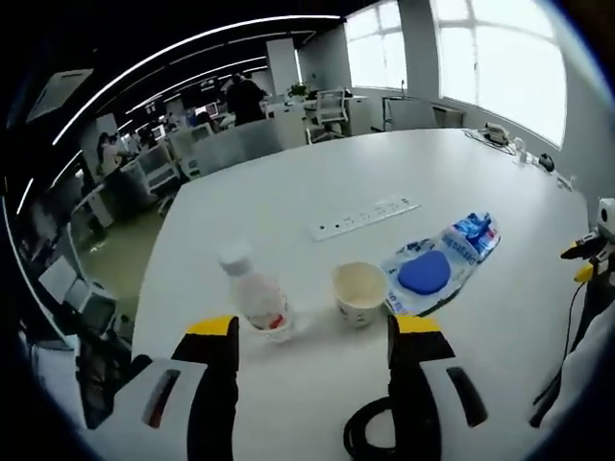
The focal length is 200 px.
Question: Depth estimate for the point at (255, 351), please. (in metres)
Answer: approximately 0.250 metres

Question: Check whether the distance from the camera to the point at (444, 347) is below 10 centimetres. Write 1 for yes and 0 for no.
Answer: 1

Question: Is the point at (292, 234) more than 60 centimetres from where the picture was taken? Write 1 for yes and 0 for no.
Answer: 0

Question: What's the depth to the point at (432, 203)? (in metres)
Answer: approximately 0.460 metres

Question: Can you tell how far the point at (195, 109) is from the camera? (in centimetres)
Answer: approximately 227.0 centimetres

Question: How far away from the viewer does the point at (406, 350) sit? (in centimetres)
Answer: approximately 6.8 centimetres

